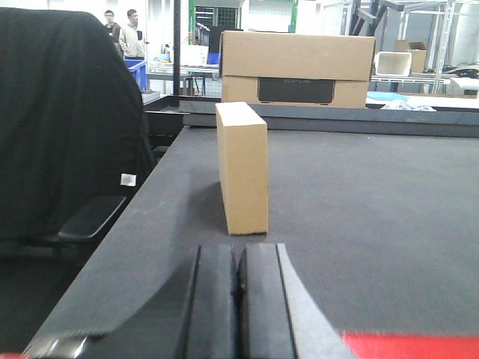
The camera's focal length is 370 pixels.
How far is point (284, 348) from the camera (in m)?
0.068
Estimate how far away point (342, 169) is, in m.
0.782
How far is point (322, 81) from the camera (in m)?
1.109
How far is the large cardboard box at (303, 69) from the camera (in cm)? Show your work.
Real size ≈ 43.8 cm
Opposite edges: (222, 66), (370, 72)
Size in pixels = √((370 − 222)² + (72 − 66)²) = 148 px
Depth = focal length × real size ÷ size in pixels = 370 × 43.8 ÷ 148 = 109.5 cm
